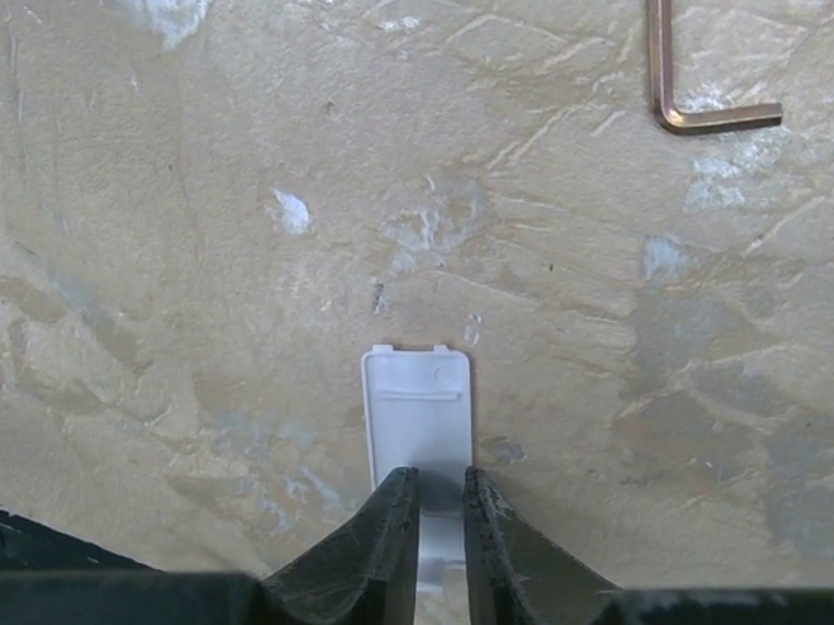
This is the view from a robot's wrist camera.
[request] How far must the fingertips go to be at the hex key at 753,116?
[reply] ~3.8 in
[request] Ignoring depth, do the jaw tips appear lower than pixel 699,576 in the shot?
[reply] no
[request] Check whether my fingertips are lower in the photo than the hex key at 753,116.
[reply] yes
